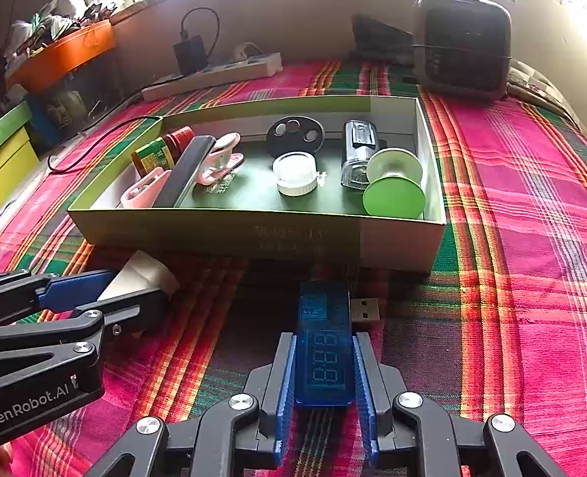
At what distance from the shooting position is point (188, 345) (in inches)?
5.41

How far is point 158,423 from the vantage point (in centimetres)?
6.4

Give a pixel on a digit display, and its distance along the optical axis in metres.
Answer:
(323, 345), 0.114 metres

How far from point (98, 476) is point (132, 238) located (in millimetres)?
160

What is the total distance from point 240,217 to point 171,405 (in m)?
0.10

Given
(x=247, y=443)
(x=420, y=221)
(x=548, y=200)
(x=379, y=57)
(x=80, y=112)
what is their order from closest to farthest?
(x=247, y=443) < (x=420, y=221) < (x=548, y=200) < (x=379, y=57) < (x=80, y=112)

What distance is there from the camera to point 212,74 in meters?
0.44

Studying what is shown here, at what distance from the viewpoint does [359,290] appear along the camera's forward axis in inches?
5.64

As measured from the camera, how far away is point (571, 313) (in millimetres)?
107

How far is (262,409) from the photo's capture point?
0.07 m

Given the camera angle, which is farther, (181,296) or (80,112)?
(80,112)

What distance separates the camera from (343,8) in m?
0.41

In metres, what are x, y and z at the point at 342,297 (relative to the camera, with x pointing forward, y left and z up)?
(0.126, -0.021, -0.025)

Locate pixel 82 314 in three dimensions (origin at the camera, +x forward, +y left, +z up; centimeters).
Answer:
(10.0, 8.6, -2.8)

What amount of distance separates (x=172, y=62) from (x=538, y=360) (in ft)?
2.37

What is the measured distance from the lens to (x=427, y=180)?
0.544 feet

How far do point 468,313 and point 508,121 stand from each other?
0.26 m

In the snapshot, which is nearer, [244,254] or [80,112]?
[244,254]
